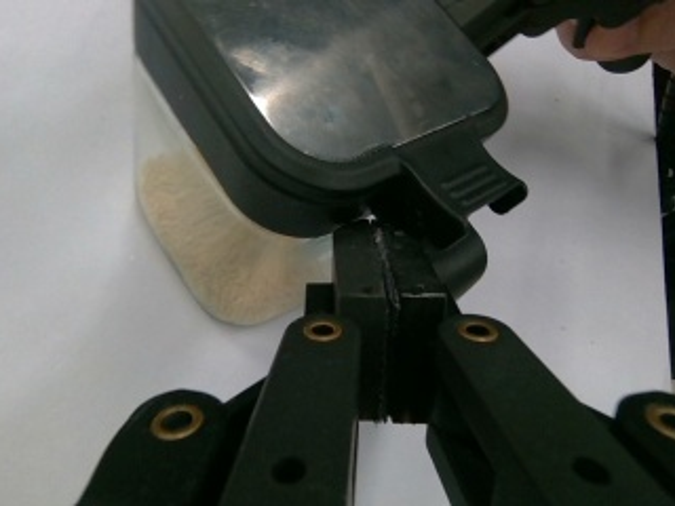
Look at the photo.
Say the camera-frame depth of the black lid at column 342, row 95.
Around 105 mm.

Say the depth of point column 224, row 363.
Around 148 mm.

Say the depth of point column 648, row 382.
Around 212 mm.

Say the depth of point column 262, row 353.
Around 154 mm.

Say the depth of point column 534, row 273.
Around 218 mm.

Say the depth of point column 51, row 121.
Around 164 mm.

